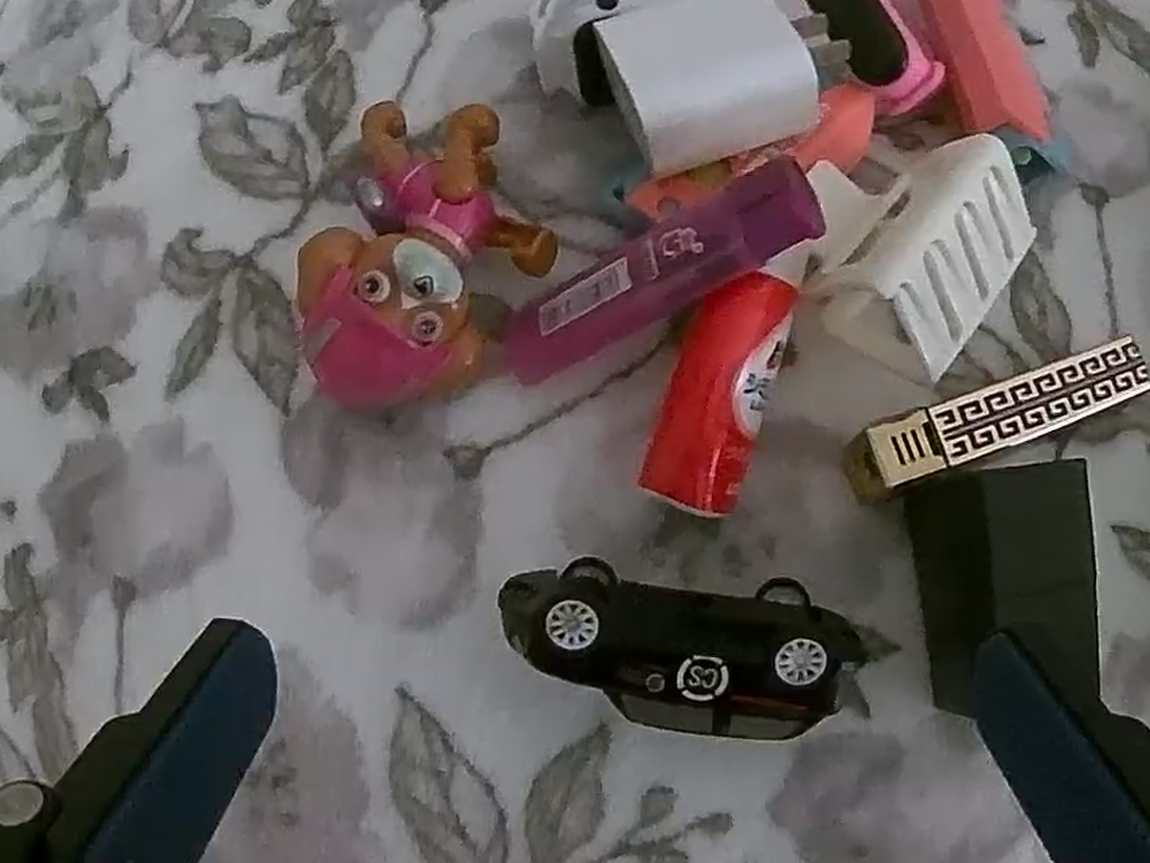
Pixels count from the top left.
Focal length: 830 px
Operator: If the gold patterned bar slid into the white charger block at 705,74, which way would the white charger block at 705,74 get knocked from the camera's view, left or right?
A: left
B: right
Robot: A: left
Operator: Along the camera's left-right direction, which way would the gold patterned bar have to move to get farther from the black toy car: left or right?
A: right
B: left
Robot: A: right
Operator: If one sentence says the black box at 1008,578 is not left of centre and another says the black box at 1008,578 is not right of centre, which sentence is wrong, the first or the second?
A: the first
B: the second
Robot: B: the second
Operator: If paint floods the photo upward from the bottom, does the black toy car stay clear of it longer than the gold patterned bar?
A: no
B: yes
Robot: A: no
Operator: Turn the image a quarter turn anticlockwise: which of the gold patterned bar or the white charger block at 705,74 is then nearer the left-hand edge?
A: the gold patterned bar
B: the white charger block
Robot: B: the white charger block
